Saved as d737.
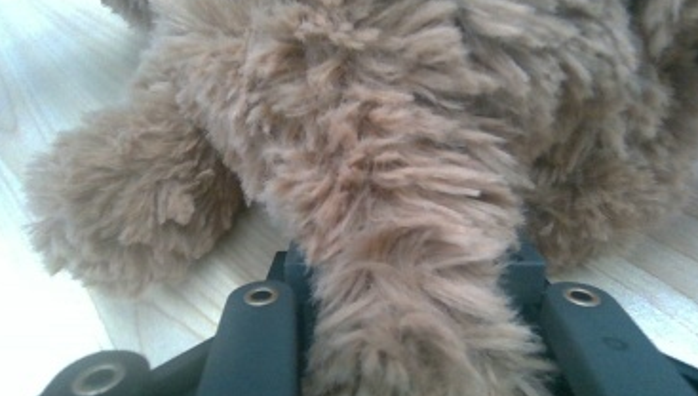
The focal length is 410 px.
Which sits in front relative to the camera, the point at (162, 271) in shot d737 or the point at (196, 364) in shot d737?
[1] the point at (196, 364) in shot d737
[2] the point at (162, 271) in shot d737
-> 1
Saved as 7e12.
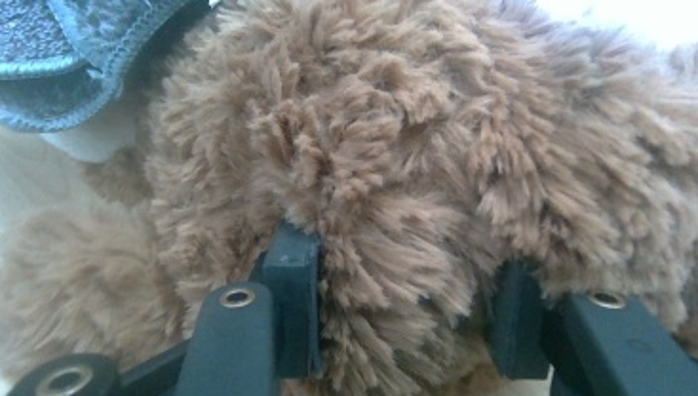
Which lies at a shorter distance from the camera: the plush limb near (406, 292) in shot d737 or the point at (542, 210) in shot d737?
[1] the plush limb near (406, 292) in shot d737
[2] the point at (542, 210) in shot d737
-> 1
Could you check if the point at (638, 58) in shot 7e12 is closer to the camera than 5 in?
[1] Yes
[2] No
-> 1
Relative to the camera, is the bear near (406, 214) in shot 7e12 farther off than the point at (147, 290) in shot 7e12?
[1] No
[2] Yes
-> 1
